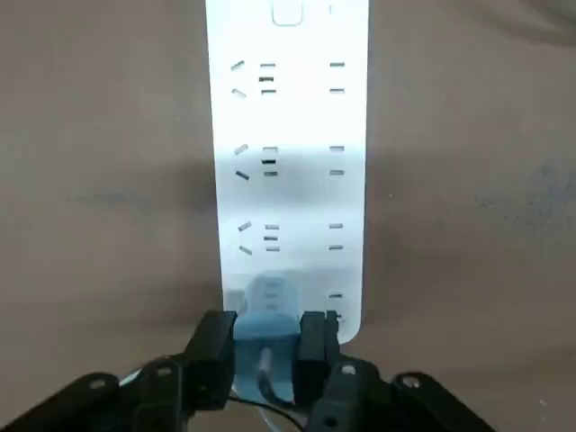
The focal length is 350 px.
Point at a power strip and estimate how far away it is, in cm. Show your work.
Position in the image: (292, 197)
Endpoints: (215, 171), (364, 171)
Size in the image = 364 - 215 = 149 px
Physical size ~ 7.8 cm
Depth = focal length * physical size / size in the image = 350 * 7.8 / 149 = 18.3 cm
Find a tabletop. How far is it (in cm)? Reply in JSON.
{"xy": [108, 225], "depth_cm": 20.8}
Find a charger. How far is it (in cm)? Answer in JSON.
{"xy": [268, 338], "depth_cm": 12.8}
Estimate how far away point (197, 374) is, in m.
0.108
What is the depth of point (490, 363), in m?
0.237
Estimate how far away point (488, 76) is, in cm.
19.5
